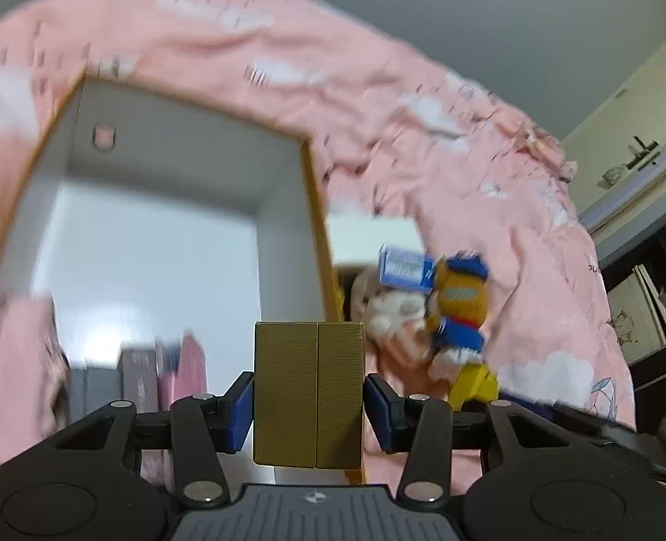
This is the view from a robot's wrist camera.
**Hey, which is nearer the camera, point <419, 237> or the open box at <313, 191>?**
open box at <313, 191>

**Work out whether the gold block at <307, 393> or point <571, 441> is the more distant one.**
gold block at <307, 393>

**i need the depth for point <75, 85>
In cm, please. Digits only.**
20.4

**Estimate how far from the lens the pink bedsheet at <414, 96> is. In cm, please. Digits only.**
72.8

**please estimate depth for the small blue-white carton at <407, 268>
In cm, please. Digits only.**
37.1

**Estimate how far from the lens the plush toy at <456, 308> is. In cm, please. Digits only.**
35.3

